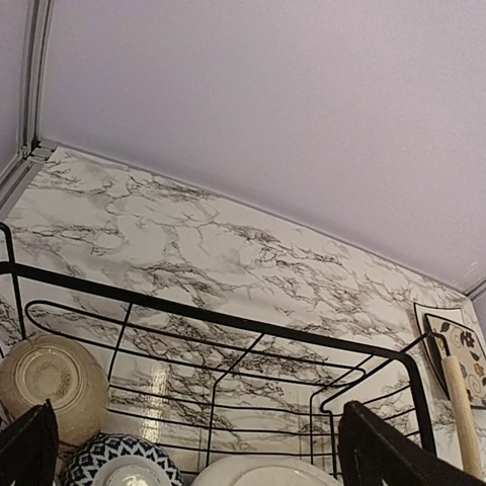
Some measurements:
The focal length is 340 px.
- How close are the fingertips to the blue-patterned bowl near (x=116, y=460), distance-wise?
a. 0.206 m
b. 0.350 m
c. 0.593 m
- a.
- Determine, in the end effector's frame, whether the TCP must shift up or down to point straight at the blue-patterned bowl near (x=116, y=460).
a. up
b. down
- b.
